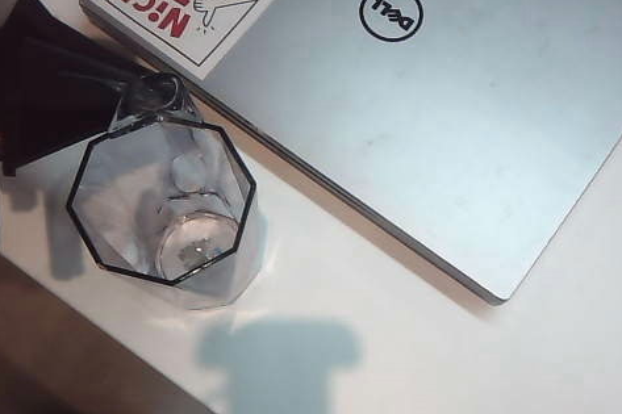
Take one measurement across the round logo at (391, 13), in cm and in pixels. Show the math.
Real size ~ 3.9 cm
Opposite edges: (360, 13), (422, 13)
Apparent size = 422 - 360 = 62 px
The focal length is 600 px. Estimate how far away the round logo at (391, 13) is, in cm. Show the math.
Distance = focal length * real size / apparent size = 600 * 3.9 / 62 = 37.7 cm
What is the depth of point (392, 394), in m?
0.352
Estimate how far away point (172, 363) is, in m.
0.350
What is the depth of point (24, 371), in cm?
113.3
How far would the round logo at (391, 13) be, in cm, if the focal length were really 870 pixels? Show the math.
Distance = focal length * real size / apparent size = 870 * 3.9 / 62 = 54.7 cm
